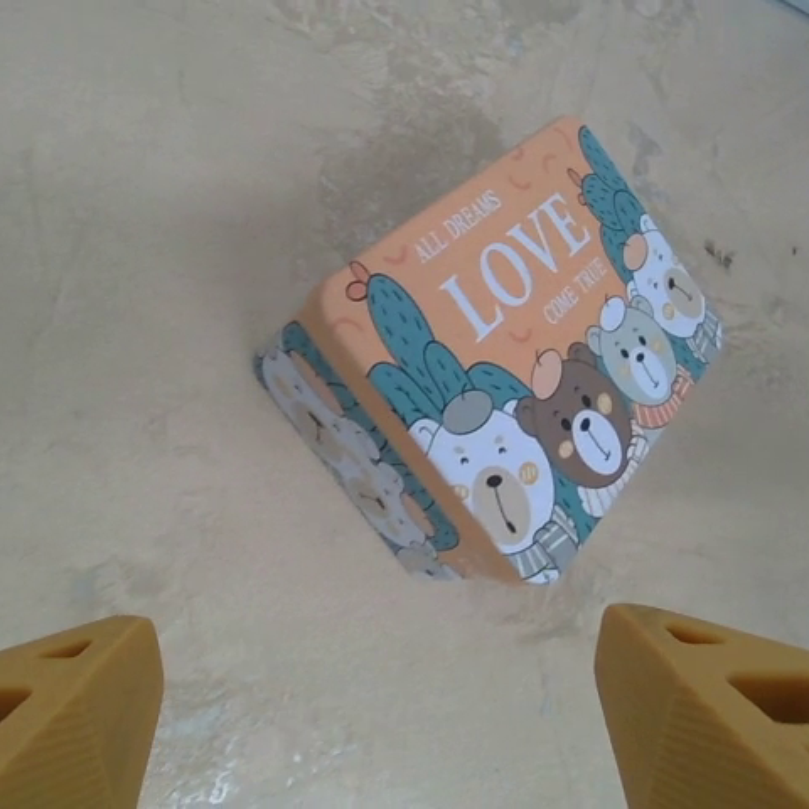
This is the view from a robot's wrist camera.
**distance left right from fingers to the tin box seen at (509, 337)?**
right 0.050 meters

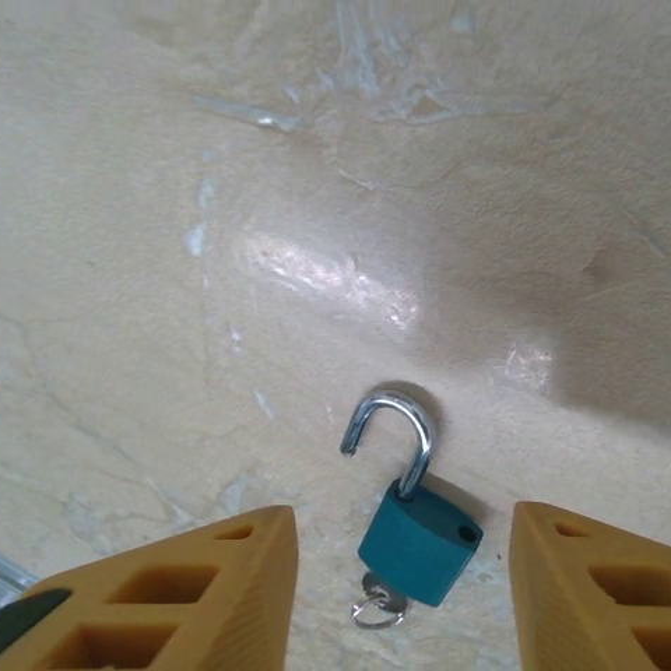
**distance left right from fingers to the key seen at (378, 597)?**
left 0.008 meters

